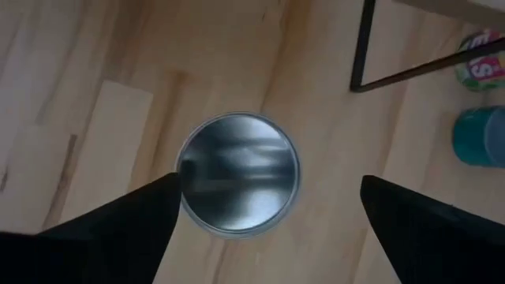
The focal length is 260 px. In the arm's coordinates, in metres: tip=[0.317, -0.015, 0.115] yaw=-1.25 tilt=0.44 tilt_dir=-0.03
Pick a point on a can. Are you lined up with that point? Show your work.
Can: at (239, 173)
Spot straight below the gripper: (244, 173)
Offset right in the image ≈ -0.014 m
Offset up in the image ≈ 0.005 m
Image right, in the arm's axes = (cos(yaw), sin(yaw)) = (cos(-1.25), sin(-1.25)) = (0.315, -0.949)
Image up, in the arm's axes = (-sin(yaw), cos(yaw)) = (0.949, 0.315)
Move = offset right × image right + offset up × image up = -0.014 × (0.315, -0.949) + 0.005 × (0.949, 0.315) = (0.000, 0.015) m
New position = tip + move = (0.317, -0.015) + (0.000, 0.015) = (0.317, 0.000) m
Length of the move = √(0.000² + 0.015²) = 0.015 m
Lined up (within 0.02 m)? 0.015 < 0.02, so yes
